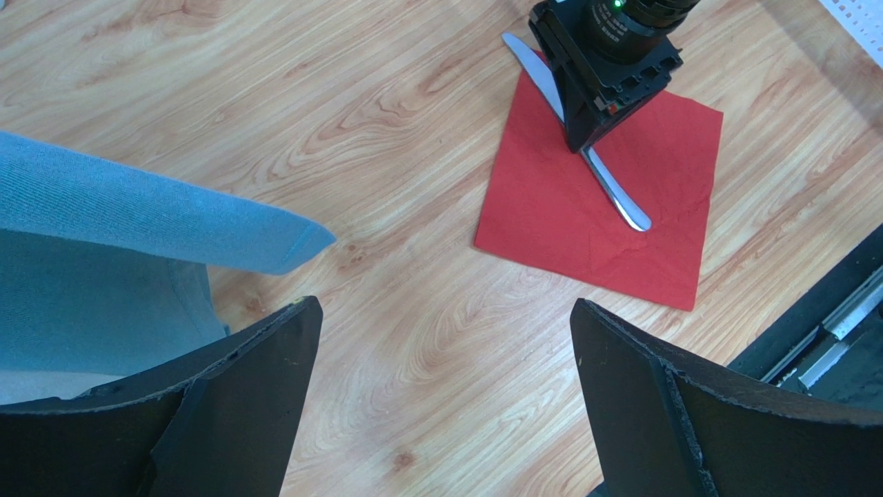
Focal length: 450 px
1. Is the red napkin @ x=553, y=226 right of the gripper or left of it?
Right
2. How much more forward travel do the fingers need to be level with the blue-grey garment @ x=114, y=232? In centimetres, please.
Around 0.8 centimetres
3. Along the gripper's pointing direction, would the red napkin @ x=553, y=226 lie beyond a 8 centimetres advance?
Yes
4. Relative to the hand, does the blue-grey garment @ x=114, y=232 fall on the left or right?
Left
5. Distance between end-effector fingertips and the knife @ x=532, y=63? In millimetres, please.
Around 345 millimetres
